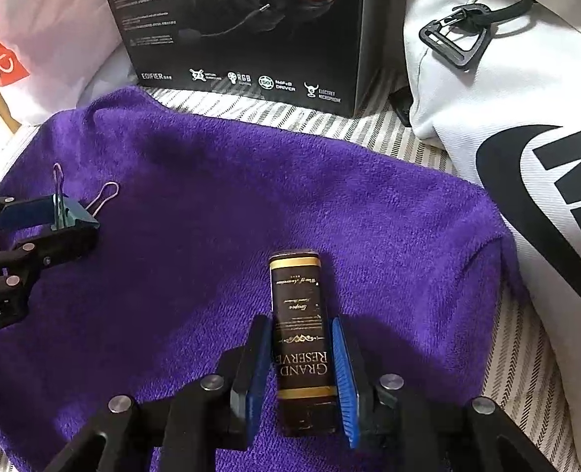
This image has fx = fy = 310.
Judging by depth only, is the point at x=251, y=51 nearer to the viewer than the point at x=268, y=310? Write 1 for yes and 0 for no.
0
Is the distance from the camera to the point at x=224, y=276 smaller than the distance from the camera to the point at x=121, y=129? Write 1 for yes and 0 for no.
1
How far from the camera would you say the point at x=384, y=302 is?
Depth: 127 millimeters.
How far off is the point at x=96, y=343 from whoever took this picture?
I'd say 129 millimeters.
